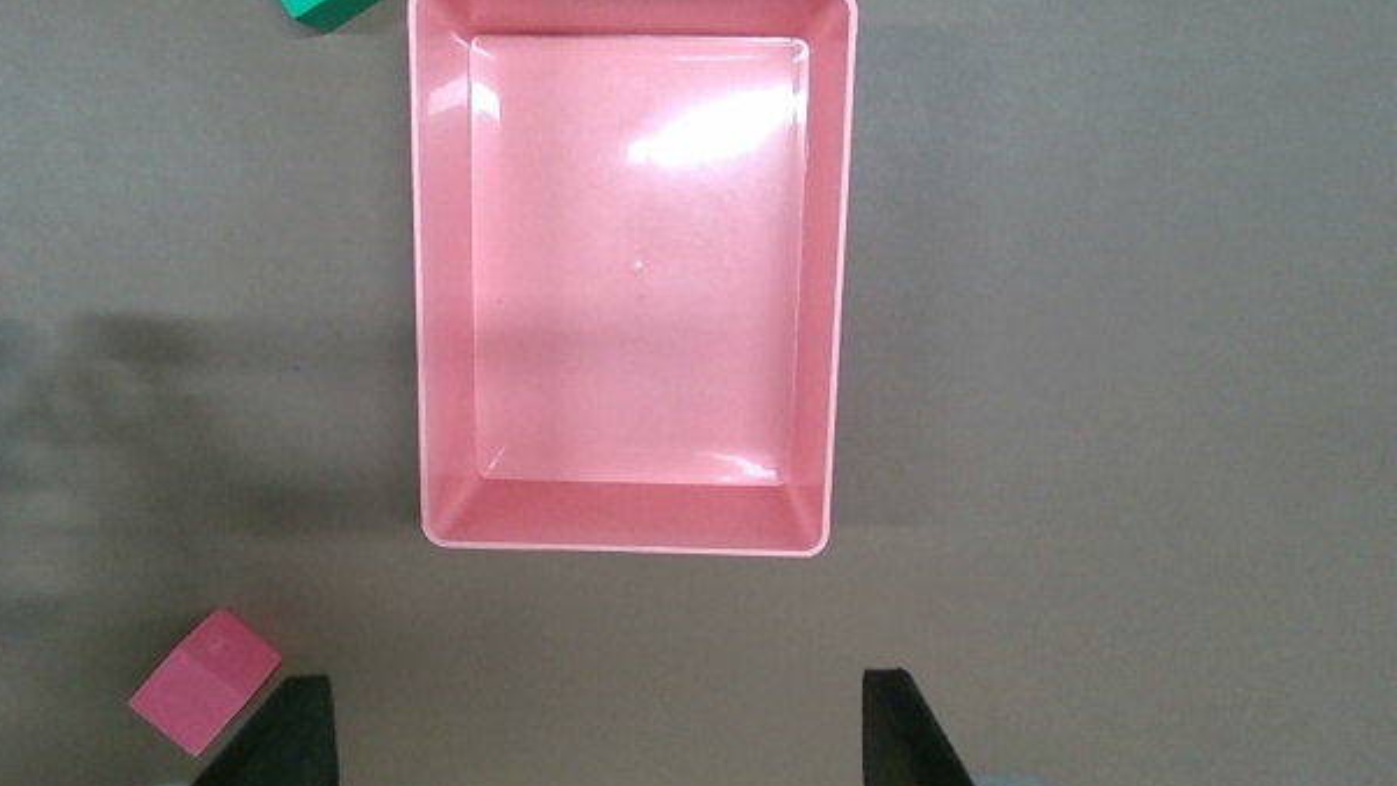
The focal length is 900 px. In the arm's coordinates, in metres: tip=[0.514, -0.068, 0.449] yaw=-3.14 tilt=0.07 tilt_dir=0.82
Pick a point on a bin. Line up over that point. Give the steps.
Bin: at (442, 261)
Spot straight below the gripper: (668, 333)
Gap right in the image ≈ -0.135 m
Gap up in the image ≈ 0.053 m
Image right, in the arm's axes = (cos(yaw), sin(yaw)) = (cos(-3.14), sin(-3.14)) = (-1.000, -0.002)
Image up, in the arm's axes = (-sin(yaw), cos(yaw)) = (0.002, -1.000)
Move = gap right × image right + gap up × image up = -0.135 × (-1.000, -0.002) + 0.053 × (0.002, -1.000) = (0.135, -0.053) m
Target = tip + move = (0.514, -0.068) + (0.135, -0.053) = (0.649, -0.121) m
Distance to move = √(0.135² + (-0.053)²) = 0.145 m
Lined up before the move (within 0.02 m)? 0.145 ≥ 0.02, so no
